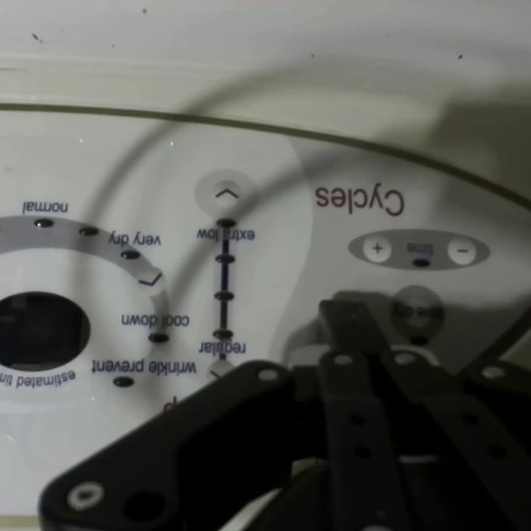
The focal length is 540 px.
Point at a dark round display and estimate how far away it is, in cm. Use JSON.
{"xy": [35, 325], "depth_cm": 17.2}
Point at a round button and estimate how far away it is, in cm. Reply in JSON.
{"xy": [375, 248], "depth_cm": 18.4}
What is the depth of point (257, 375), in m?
0.118
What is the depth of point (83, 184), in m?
0.182
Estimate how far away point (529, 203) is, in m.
0.192
